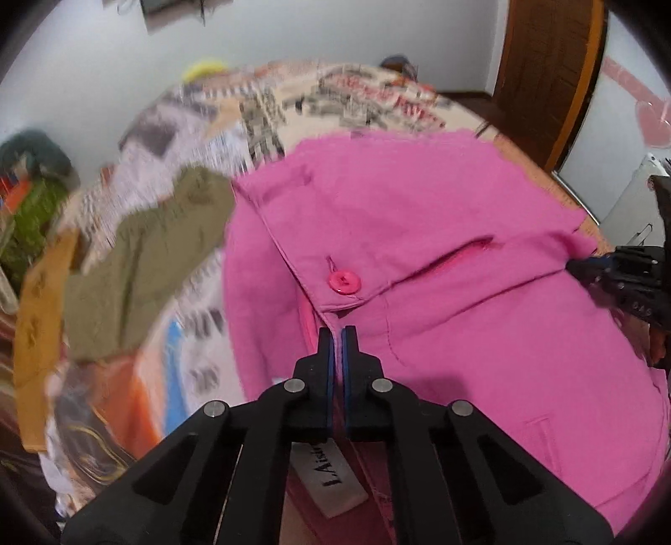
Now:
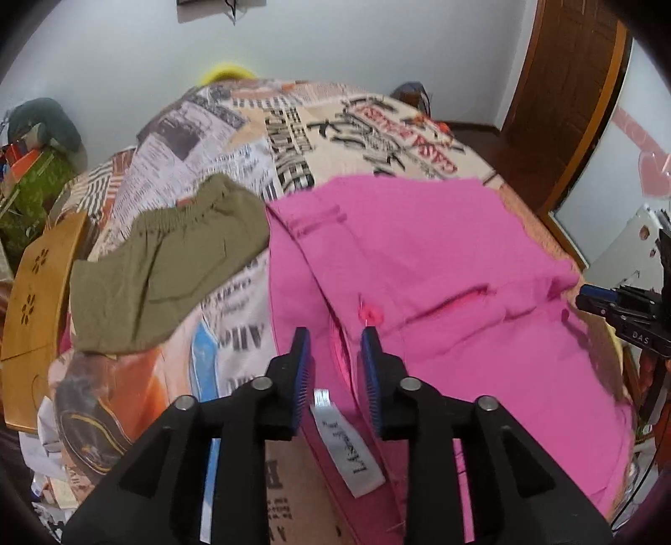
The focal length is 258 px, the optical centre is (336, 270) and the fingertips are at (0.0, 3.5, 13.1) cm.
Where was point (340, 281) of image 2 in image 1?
[306, 246]
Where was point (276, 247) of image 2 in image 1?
[237, 221]
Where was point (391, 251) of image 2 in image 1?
[368, 207]
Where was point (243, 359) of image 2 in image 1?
[206, 347]
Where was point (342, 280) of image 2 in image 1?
[309, 244]
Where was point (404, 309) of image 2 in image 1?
[387, 270]
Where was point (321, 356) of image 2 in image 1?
[288, 334]
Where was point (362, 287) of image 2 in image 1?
[333, 249]
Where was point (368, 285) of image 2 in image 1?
[341, 246]
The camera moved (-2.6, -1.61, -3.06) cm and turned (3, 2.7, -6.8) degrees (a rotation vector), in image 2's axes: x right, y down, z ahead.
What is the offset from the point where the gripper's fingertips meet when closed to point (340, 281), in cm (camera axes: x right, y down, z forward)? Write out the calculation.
In image 1: (306, 246)
Lens distortion: small
Without the rotation = (306, 246) rotated by (-3, -2.7, 6.8) degrees = (296, 255)
Disparity in x = 296 - 340 = -44 px
Pixels from centre = 296 - 336 = -40 px
Depth = (focal length × move right - pixels from centre × move ahead) / disparity = (258 × (-2.6) - (-40) × (-3.06)) / (-44) = (-670.8 - 122.4) / (-44) = -793.2 / (-44) = 18.0 cm
Right of the camera = (x - centre x) × depth / focal length = (340 - 336) × 18.0 / 258 = 0.3 cm
Down from the camera = (y - centre y) × depth / focal length = (281 - 270) × 18.0 / 258 = 0.8 cm
Offset = (right, down, depth) - fingertips = (0.3, 0.8, 18.0) - (0.0, 3.5, 13.1) = (0.3, -2.7, 4.9) cm
Between the fingers? no
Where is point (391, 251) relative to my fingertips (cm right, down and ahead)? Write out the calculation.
In image 1: (368, 207)
Lens distortion: small
Without the rotation = (368, 207) rotated by (-3, -2.7, 6.8) degrees = (362, 225)
Disparity in x = 362 - 391 = -29 px
Pixels from centre = 362 - 336 = 26 px
Depth = (focal length × move right - pixels from centre × move ahead) / disparity = (258 × (-2.6) - 26 × (-3.06)) / (-29) = (-670.8 - (-79.56)) / (-29) = -591.24 / (-29) = 20.4 cm
Right of the camera = (x - centre x) × depth / focal length = (391 - 336) × 20.4 / 258 = 4.3 cm
Down from the camera = (y - centre y) × depth / focal length = (251 - 270) × 20.4 / 258 = -1.5 cm
Offset = (right, down, depth) - fingertips = (4.3, -1.5, 20.4) - (0.0, 3.5, 13.1) = (4.3, -5.0, 7.3) cm
Between the fingers? no
